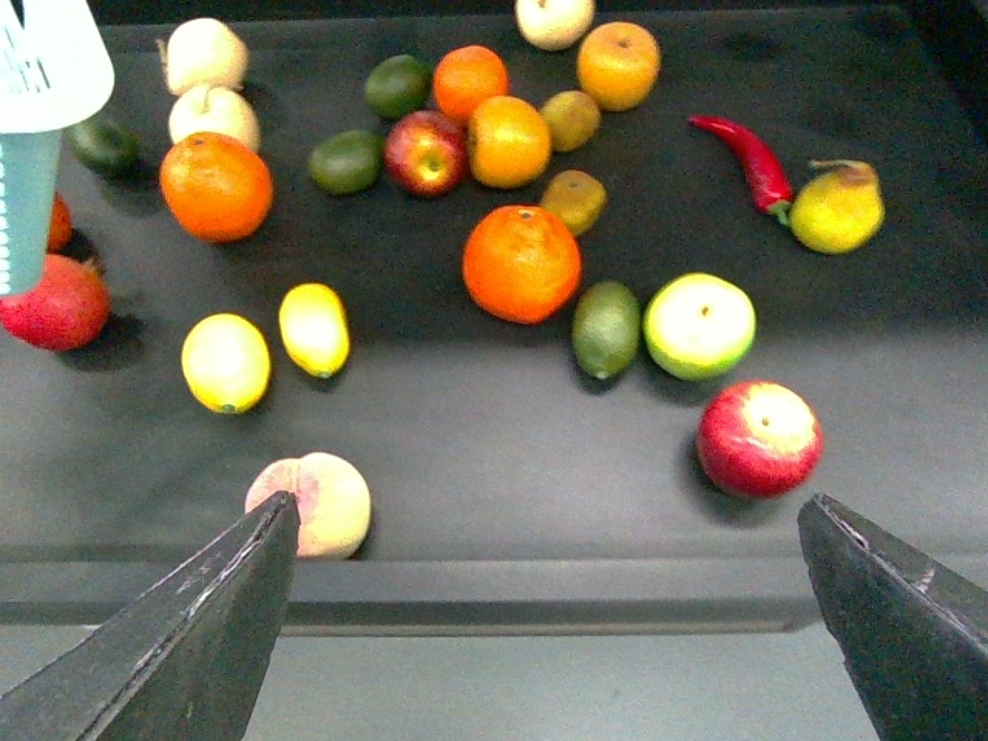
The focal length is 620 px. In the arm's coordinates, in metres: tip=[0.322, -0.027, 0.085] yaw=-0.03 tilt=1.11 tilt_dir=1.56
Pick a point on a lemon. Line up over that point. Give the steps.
Lemon: pixel (226, 362)
Going straight down, the gripper lands at: (516, 712)
Gap right in the image: about -0.225 m
Gap up in the image: about 0.234 m
Image right, in the arm's axes = (cos(yaw), sin(yaw)) = (cos(-0.03), sin(-0.03)) = (1.000, -0.030)
Image up, in the arm's axes = (-sin(yaw), cos(yaw)) = (0.030, 1.000)
Move = gap right * image right + gap up * image up = -0.225 * (1.000, -0.030) + 0.234 * (0.030, 1.000) = (-0.218, 0.241) m
Target = tip + move = (0.322, -0.027) + (-0.218, 0.241) = (0.104, 0.214) m
Distance to move = sqrt((-0.218)^2 + 0.241^2) = 0.325 m
Lined up to begin with (within 0.02 m)? 0.325 >= 0.02, so no
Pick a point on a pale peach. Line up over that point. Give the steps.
Pale peach: pixel (311, 504)
Going straight down, the gripper lands at: (516, 712)
Gap right in the image: about -0.138 m
Gap up in the image: about 0.118 m
Image right, in the arm's axes = (cos(yaw), sin(yaw)) = (cos(-0.03), sin(-0.03)) = (1.000, -0.030)
Image up, in the arm's axes = (-sin(yaw), cos(yaw)) = (0.030, 1.000)
Move = gap right * image right + gap up * image up = -0.138 * (1.000, -0.030) + 0.118 * (0.030, 1.000) = (-0.134, 0.122) m
Target = tip + move = (0.322, -0.027) + (-0.134, 0.122) = (0.188, 0.095) m
Distance to move = sqrt((-0.134)^2 + 0.122^2) = 0.181 m
Lined up to begin with (within 0.02 m)? 0.181 >= 0.02, so no
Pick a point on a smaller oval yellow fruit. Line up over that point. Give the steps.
Smaller oval yellow fruit: pixel (314, 326)
Going straight down, the gripper lands at: (516, 712)
Gap right in the image: about -0.163 m
Gap up in the image: about 0.272 m
Image right, in the arm's axes = (cos(yaw), sin(yaw)) = (cos(-0.03), sin(-0.03)) = (1.000, -0.030)
Image up, in the arm's axes = (-sin(yaw), cos(yaw)) = (0.030, 1.000)
Move = gap right * image right + gap up * image up = -0.163 * (1.000, -0.030) + 0.272 * (0.030, 1.000) = (-0.155, 0.277) m
Target = tip + move = (0.322, -0.027) + (-0.155, 0.277) = (0.167, 0.250) m
Distance to move = sqrt((-0.155)^2 + 0.277^2) = 0.317 m
Lined up to begin with (within 0.02 m)? 0.317 >= 0.02, so no
